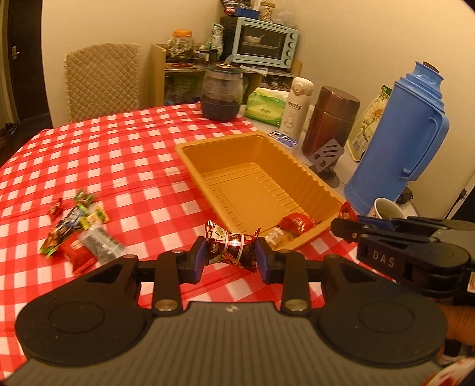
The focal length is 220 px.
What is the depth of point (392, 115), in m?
0.324
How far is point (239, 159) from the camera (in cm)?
47.9
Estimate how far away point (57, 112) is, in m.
1.052
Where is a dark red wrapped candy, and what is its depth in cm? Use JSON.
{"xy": [233, 248], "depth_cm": 14.1}
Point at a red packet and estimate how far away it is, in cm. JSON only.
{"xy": [297, 223], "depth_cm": 34.0}
